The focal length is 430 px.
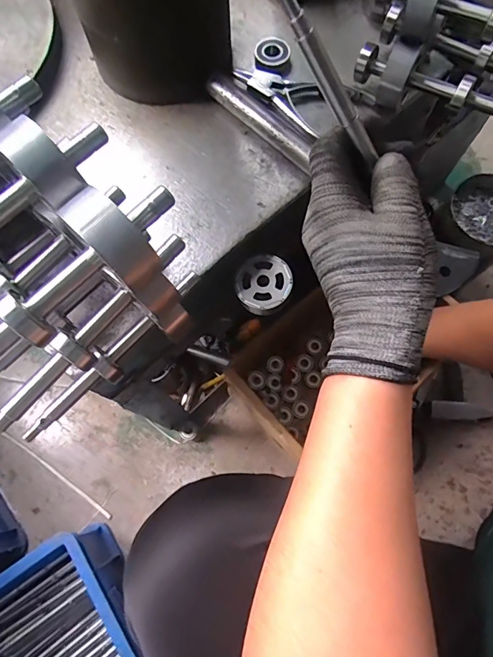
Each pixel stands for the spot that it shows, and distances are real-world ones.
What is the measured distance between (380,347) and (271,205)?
0.175 m

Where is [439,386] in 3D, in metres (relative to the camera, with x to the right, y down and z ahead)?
(0.336, 0.100, 0.739)

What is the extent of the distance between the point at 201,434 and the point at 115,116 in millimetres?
513

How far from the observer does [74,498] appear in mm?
723

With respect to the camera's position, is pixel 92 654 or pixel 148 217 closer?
pixel 148 217

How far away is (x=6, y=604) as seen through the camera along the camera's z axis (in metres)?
0.580

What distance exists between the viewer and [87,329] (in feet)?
0.813

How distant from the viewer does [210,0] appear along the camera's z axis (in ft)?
1.146

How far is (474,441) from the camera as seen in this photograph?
739 millimetres

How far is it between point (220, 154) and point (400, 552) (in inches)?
13.23

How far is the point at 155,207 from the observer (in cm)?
21.0

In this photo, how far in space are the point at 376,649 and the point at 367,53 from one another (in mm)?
431

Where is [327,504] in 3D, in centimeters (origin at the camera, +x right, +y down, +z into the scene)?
(4.4, 9.6, 23.3)

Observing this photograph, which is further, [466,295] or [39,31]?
[466,295]

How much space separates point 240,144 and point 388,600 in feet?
1.182

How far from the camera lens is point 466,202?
26.43 inches

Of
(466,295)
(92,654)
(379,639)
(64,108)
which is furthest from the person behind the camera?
(466,295)

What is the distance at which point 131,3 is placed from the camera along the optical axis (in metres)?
0.313

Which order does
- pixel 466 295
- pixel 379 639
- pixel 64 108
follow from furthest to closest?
pixel 466 295 → pixel 64 108 → pixel 379 639

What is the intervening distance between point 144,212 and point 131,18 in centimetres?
21.7

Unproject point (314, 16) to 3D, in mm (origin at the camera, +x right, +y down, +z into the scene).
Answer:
(69, -317, 431)

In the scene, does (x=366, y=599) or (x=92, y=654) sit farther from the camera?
(x=92, y=654)

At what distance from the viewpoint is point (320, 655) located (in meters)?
0.202
